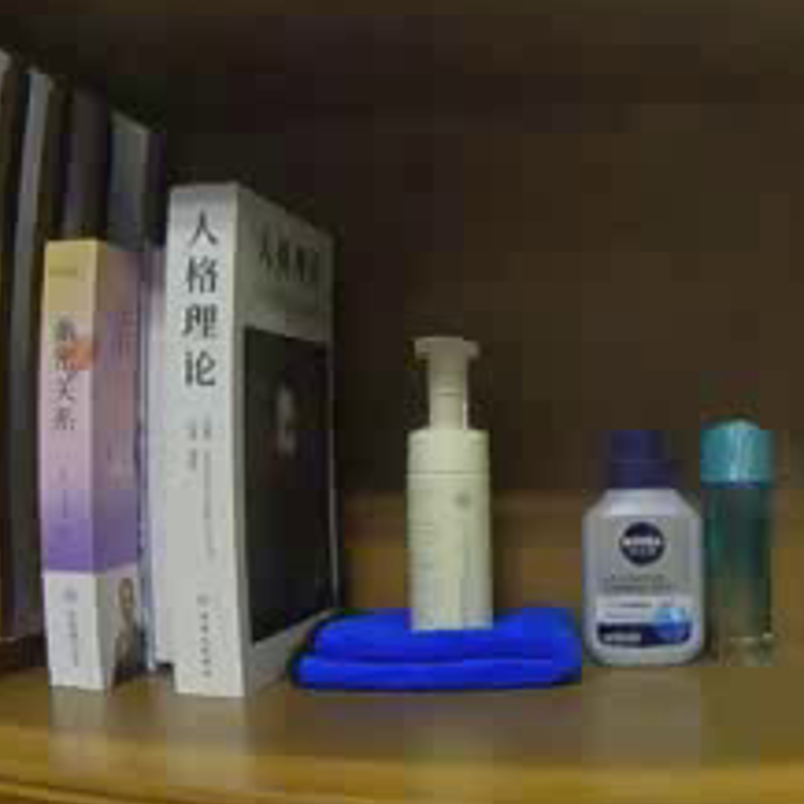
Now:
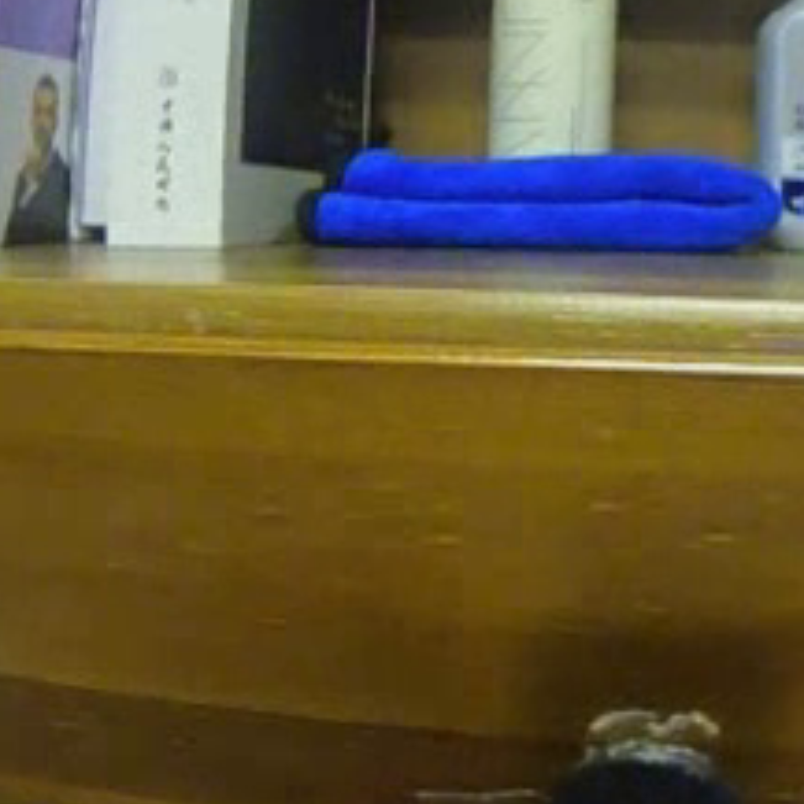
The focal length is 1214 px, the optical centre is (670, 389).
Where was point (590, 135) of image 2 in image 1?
[475, 597]
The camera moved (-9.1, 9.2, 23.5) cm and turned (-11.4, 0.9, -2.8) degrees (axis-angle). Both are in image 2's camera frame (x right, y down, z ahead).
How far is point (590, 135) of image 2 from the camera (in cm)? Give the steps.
Same point in image 1: (475, 597)
Lens distortion: too large to triangulate
Depth ≈ 41.1 cm
